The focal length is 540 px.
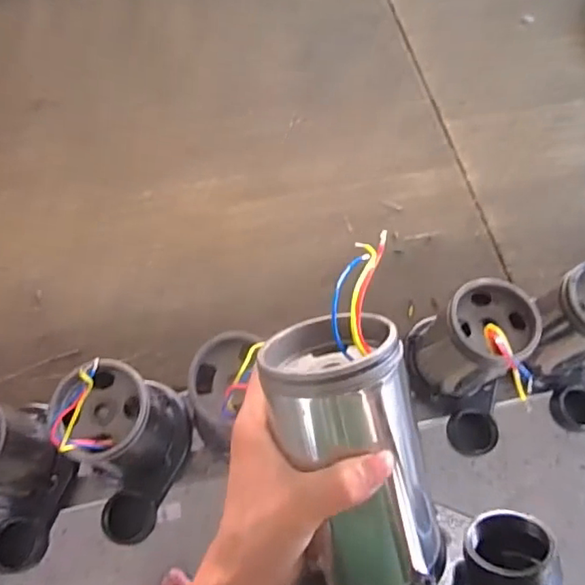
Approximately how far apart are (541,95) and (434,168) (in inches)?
10.98

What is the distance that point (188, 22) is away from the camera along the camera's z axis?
93.6cm

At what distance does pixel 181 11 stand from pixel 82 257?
51.7cm

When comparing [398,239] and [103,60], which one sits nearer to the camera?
[398,239]

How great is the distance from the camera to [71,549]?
1366mm

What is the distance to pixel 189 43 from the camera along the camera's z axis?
0.916 metres

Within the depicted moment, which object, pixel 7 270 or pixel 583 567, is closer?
pixel 7 270

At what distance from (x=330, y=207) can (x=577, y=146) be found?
1.449 feet

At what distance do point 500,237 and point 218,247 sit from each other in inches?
16.77

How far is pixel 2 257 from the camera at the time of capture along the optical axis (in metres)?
0.771

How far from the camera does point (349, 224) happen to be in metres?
0.803

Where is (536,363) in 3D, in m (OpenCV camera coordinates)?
(0.314, 0.087, 0.709)

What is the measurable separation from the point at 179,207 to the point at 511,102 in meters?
0.600

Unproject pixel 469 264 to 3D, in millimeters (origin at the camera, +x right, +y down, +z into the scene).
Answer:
(259, -46, 789)

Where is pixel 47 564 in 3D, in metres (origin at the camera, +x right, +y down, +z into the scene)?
(-0.573, 0.623, 1.337)

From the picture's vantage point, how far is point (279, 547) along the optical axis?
0.319 meters

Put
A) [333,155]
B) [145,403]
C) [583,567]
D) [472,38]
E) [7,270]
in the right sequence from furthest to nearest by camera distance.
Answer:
[583,567], [472,38], [333,155], [7,270], [145,403]

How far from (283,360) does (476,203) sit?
573 millimetres

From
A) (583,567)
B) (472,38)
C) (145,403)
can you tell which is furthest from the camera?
(583,567)

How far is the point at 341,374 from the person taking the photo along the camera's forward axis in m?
0.319

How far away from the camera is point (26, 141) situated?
83.4cm

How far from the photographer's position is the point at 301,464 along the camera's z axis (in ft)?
1.101

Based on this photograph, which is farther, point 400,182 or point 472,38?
point 472,38
